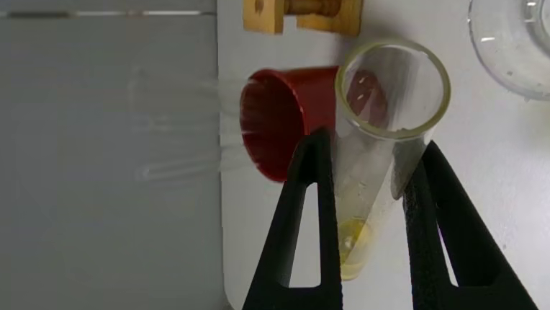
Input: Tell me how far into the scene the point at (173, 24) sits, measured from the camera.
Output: roughly 0.502m
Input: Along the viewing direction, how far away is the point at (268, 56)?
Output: roughly 0.466m
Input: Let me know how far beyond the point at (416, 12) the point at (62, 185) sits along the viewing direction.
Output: roughly 0.173m
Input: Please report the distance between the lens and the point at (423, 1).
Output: roughly 0.311m
